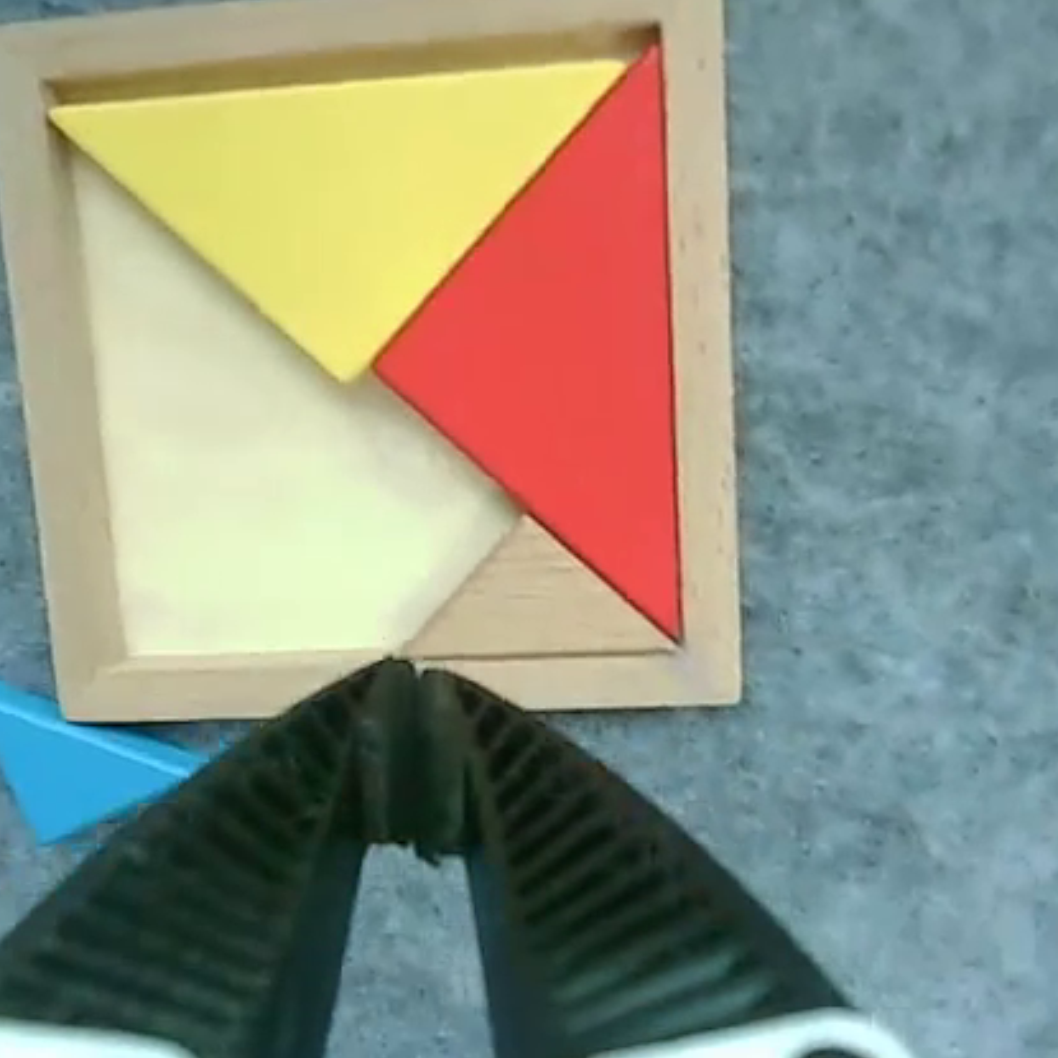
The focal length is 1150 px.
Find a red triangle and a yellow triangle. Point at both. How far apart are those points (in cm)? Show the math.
Red triangle: at (567, 376), depth: about 18.1 cm
Yellow triangle: at (337, 184), depth: about 18.2 cm
Gap across the image: about 4.7 cm
Depth gap = 18.2 - 18.1 = 0.1 cm
Total distance = sqrt(gap across the image^2 + depth gap^2) = sqrt(4.7^2 + 0.1^2) = 4.7 cm
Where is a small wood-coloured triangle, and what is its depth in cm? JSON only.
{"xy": [529, 600], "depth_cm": 18.8}
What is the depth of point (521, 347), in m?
0.181
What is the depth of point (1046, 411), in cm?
17.9
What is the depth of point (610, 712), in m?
0.197
